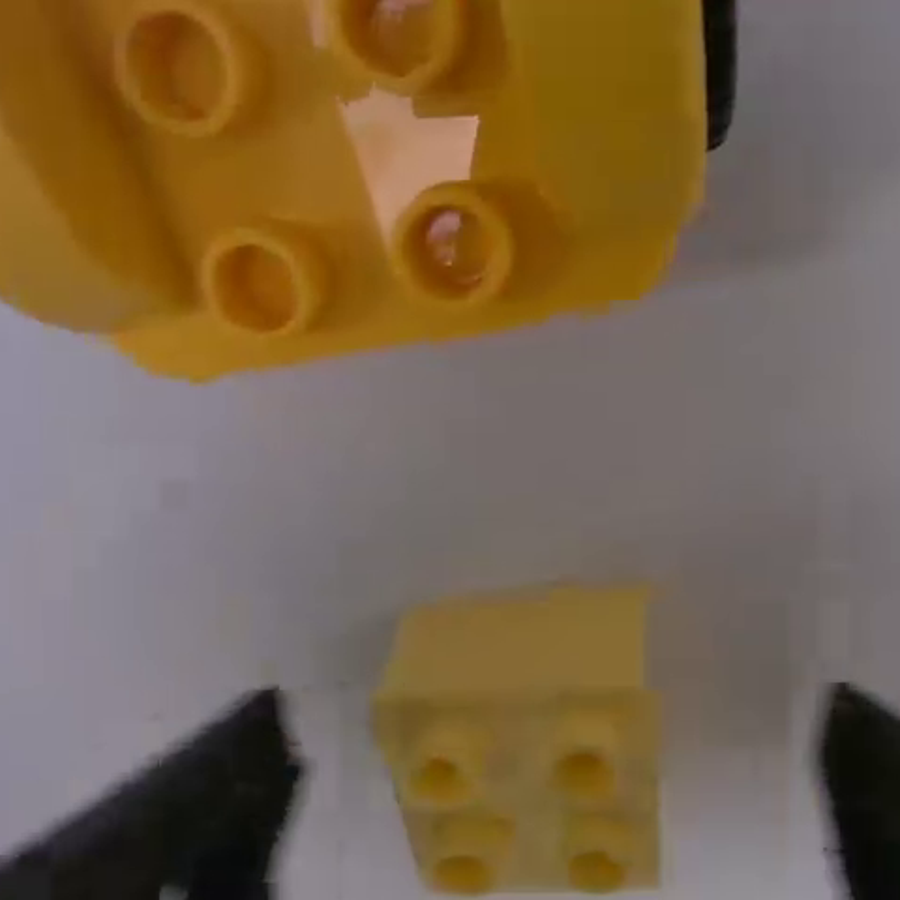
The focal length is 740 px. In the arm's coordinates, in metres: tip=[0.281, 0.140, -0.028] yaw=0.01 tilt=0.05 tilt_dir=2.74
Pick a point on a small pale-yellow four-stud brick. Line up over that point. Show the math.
Small pale-yellow four-stud brick: at (522, 752)
Going straight down, the gripper lands at: (557, 728)
Error right in the picture ≈ -0.004 m
Error up in the picture ≈ 0.007 m, after correcting for the viewing angle (in raw pixels, the point is below the landing spot)
Picture right, in the arm's axes = (cos(yaw), sin(yaw)) = (cos(0.01), sin(0.01)) = (1.000, 0.010)
Picture up, in the arm's axes = (-sin(yaw), cos(yaw)) = (-0.010, 1.000)
Move = error right × picture right + error up × picture up = -0.004 × (1.000, 0.010) + 0.007 × (-0.010, 1.000) = (-0.004, 0.007) m
New position = tip + move = (0.281, 0.140) + (-0.004, 0.007) = (0.277, 0.147) m
Length of the move = √((-0.004)² + 0.007²) = 0.008 m
Lined up already (within 0.02 m)? 0.008 < 0.02, so yes
